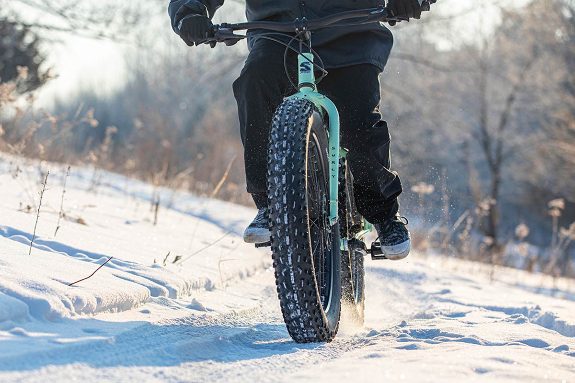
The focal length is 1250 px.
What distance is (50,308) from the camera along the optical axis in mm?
3814

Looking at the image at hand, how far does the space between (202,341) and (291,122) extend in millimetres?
821

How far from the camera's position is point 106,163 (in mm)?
15602

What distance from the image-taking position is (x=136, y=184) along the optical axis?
50.5ft

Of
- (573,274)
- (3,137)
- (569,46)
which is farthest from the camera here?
(569,46)

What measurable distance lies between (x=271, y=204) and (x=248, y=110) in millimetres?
1090

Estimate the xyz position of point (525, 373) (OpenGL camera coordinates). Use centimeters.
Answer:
(69, -52, -359)

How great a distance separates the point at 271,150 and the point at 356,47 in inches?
51.5

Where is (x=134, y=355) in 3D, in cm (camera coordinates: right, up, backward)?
(-43, -47, -353)

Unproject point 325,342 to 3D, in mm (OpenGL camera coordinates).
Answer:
(131, -527, -4355)

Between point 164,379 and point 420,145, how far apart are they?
39470 millimetres

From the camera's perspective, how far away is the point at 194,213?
12.7 meters

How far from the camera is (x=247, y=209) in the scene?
15.6 m

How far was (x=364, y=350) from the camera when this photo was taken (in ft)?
13.6

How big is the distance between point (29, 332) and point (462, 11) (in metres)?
26.1

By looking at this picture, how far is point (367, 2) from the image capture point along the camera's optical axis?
18.2ft

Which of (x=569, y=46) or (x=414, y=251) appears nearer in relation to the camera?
(x=414, y=251)

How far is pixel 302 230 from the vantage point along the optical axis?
4.10 metres

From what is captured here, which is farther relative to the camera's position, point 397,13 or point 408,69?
point 408,69

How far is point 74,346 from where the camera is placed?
3410 mm

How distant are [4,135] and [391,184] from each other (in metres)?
9.70

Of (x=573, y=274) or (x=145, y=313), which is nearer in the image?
(x=145, y=313)

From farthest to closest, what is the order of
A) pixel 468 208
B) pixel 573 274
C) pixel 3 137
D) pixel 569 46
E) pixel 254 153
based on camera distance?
pixel 468 208, pixel 569 46, pixel 573 274, pixel 3 137, pixel 254 153
